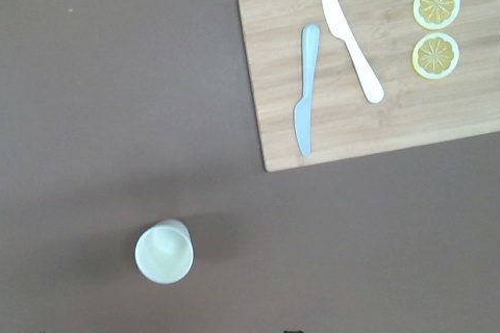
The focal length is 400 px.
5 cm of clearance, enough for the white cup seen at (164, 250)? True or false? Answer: False
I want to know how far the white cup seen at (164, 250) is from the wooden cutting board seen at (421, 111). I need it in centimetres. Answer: Approx. 39.9 cm
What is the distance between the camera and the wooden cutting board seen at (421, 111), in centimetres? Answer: Approx. 54.5 cm
